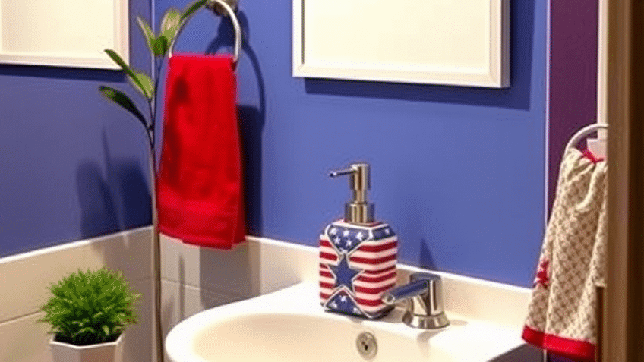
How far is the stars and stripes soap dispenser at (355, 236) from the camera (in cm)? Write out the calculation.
Edge pixels: (358, 162), (358, 316)
Actual size ~ 26.5 cm
Size in the image = 316 - 162 = 154 px
Focal length ~ 1080 px
Distance = focal length * actual size / size in the image = 1080 * 26.5 / 154 = 185.8 cm
